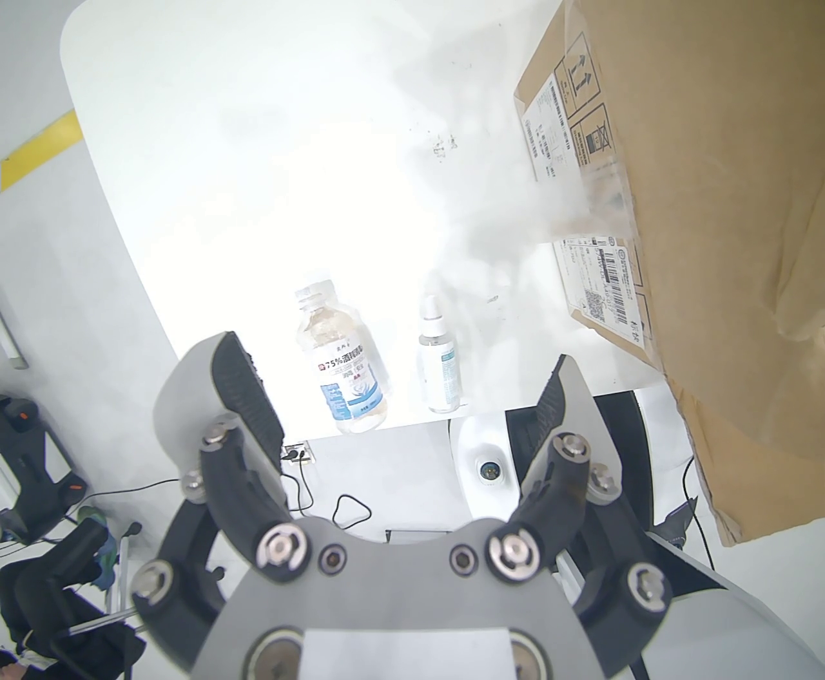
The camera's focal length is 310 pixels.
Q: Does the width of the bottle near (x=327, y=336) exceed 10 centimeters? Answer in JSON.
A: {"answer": false}
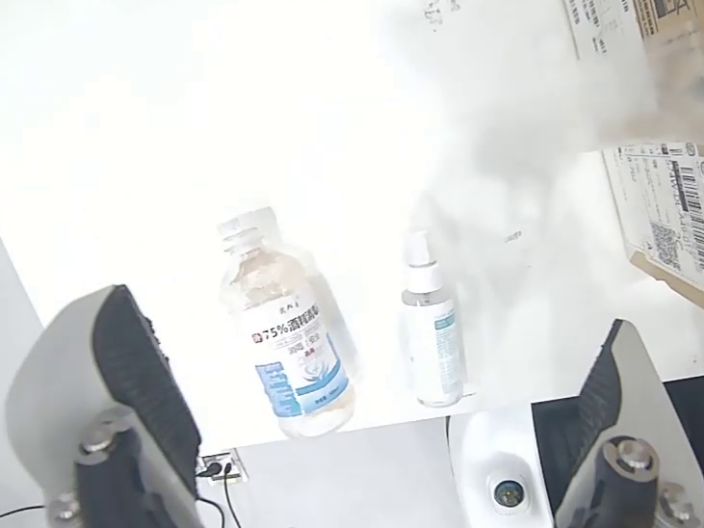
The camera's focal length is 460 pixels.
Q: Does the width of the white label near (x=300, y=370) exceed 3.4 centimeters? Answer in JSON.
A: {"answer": true}
